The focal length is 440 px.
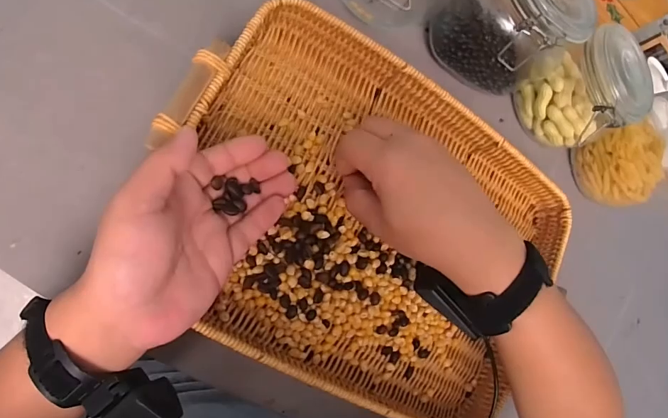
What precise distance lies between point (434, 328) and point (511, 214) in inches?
5.57

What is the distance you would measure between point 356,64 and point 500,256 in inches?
7.74

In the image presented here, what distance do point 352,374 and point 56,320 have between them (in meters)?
0.235

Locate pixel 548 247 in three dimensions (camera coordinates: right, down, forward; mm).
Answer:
(221, 40, 406)

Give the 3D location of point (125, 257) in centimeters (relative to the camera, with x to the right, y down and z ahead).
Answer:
(-10.1, 2.5, 19.6)

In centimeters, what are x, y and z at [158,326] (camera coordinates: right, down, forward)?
(-9.3, 6.5, 21.8)

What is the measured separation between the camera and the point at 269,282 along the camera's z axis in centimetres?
31.7

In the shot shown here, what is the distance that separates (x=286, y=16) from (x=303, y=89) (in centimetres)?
6.2

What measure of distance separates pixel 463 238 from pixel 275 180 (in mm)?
126

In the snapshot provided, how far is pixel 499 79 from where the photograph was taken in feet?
1.328

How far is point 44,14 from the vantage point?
280 millimetres

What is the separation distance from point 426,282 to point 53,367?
0.257 m

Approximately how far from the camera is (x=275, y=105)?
1.106 feet

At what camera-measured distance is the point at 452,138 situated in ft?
1.295

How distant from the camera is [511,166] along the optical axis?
1.284 ft

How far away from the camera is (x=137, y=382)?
0.215m

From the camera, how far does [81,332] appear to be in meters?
0.196

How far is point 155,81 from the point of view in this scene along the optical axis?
1.027 ft
